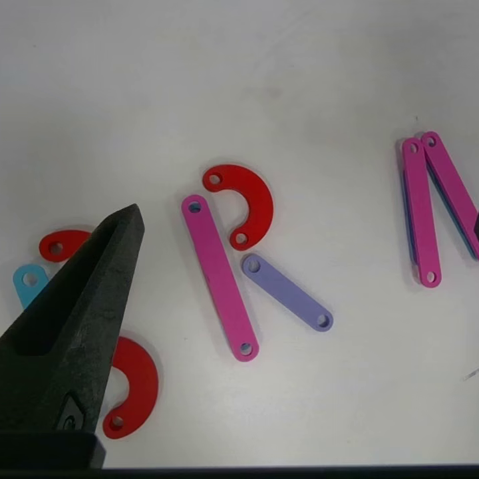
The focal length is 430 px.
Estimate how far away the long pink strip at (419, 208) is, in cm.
37.3
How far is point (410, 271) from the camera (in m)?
0.373
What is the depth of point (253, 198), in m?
0.339
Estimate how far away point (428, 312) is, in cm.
37.3
